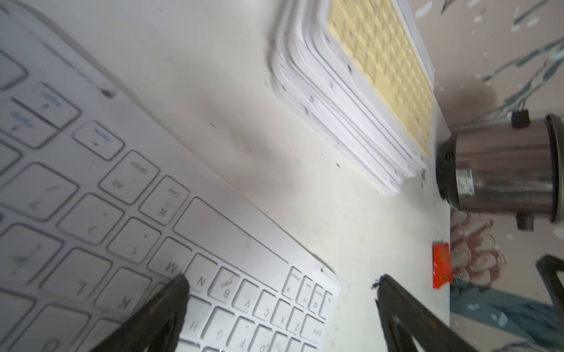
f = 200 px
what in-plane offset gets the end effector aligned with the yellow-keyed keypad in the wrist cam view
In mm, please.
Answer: right by 64 mm, then up by 115 mm
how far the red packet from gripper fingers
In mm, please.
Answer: about 436 mm
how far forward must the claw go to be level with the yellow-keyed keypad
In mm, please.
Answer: about 120 mm
